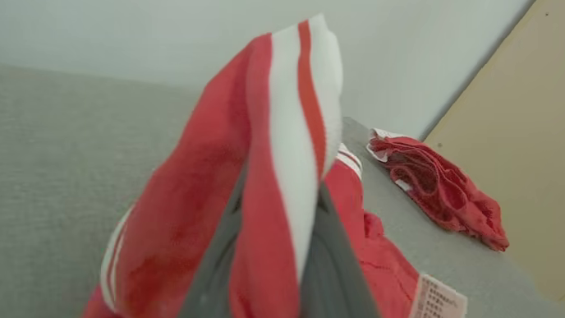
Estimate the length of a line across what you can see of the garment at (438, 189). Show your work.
True span ≈ 5.6 cm
Edge pixels: (422, 208), (458, 168)
Span in pixels = √((458 - 422)² + (208 - 168)²) = 54 px
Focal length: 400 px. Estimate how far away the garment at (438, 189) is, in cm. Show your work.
Depth = focal length × true span / span in pixels = 400 × 5.6 / 54 = 41.5 cm
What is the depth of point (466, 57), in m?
1.03
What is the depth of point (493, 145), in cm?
99.2
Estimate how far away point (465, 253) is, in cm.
38.7
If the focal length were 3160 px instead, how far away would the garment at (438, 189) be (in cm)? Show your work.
Depth = focal length × true span / span in pixels = 3160 × 5.6 / 54 = 327.7 cm
